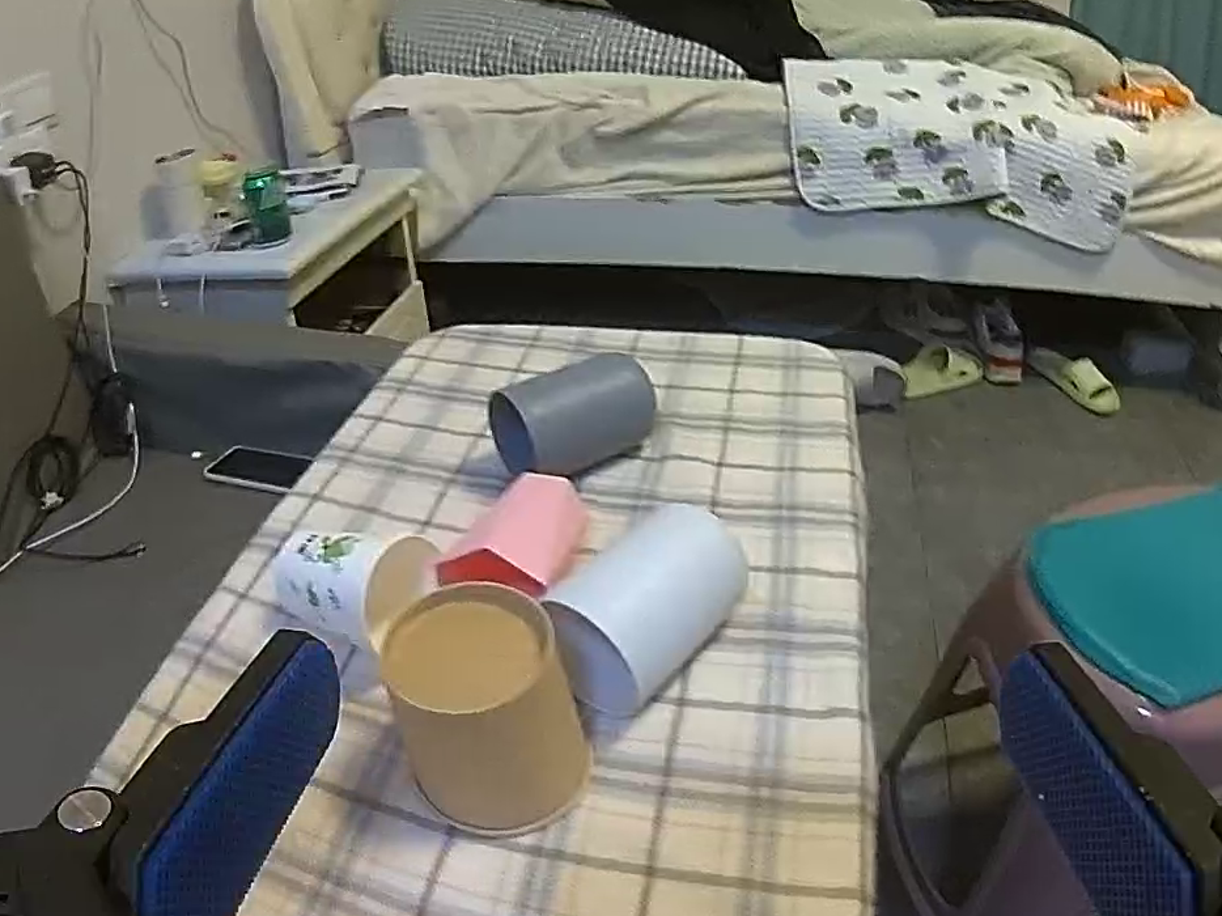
Moving from the plain white cup at pixel x=648, y=605 to the white printed cup at pixel x=321, y=572, does the horizontal pixel coordinate increase?
a) no
b) yes
Answer:
a)
A tool is carried from the white printed cup at pixel x=321, y=572 straight over to the plain white cup at pixel x=648, y=605. Does it head right or left in the picture?
a) right
b) left
Answer:
a)
